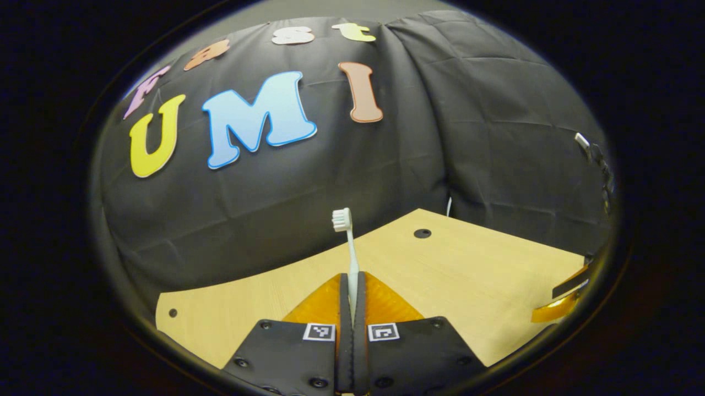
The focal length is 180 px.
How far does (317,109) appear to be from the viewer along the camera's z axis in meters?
0.533

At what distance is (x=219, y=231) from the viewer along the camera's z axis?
47.8 cm

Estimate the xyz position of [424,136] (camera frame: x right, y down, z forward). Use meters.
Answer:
(0.321, -0.332, 0.684)

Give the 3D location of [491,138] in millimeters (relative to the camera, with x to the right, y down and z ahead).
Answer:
(554, -288, 491)

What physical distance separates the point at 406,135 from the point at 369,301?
0.724 metres

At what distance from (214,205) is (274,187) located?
0.236 m

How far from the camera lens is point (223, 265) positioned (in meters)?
0.479

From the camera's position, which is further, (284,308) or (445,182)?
(445,182)

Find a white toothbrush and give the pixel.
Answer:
(348, 242)

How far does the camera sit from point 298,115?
51.9 cm

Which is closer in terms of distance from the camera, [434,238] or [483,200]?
[434,238]

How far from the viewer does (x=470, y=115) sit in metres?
0.507

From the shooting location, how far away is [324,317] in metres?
0.075

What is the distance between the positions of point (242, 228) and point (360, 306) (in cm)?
57.7

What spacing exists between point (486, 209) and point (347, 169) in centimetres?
63.7

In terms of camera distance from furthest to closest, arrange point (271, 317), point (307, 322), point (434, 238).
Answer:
point (434, 238) > point (271, 317) > point (307, 322)

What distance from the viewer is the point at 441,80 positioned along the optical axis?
51.0 cm

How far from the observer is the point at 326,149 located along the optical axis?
57.6 centimetres
